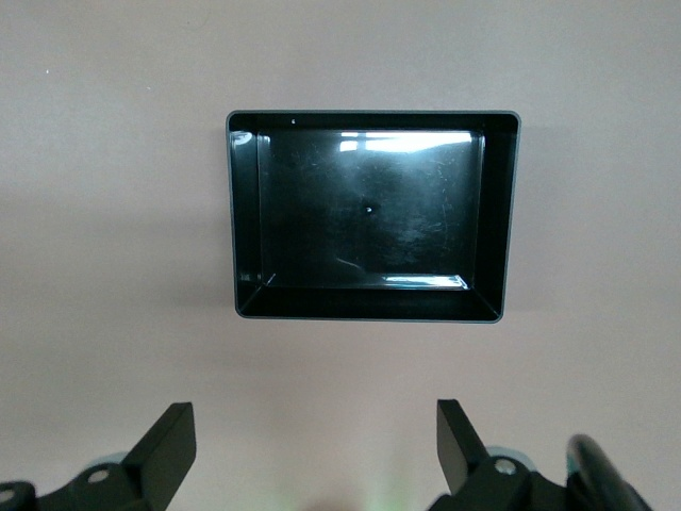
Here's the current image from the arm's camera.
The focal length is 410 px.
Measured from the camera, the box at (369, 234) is 567 mm away.
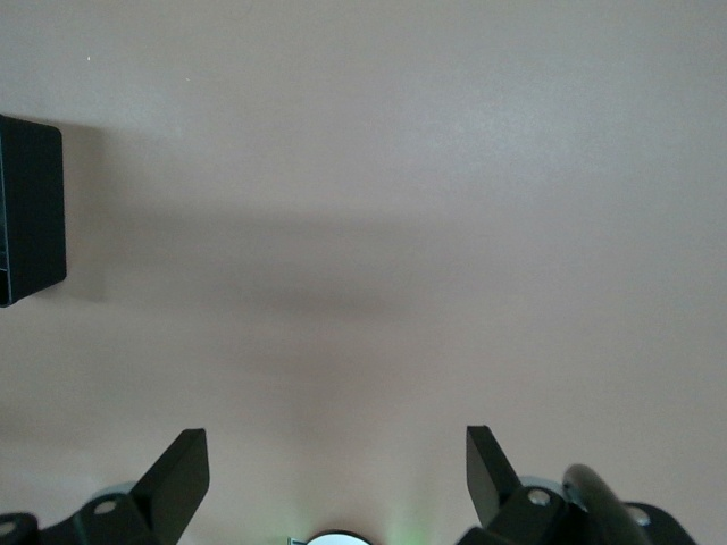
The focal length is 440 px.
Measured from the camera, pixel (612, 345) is 571 mm away.
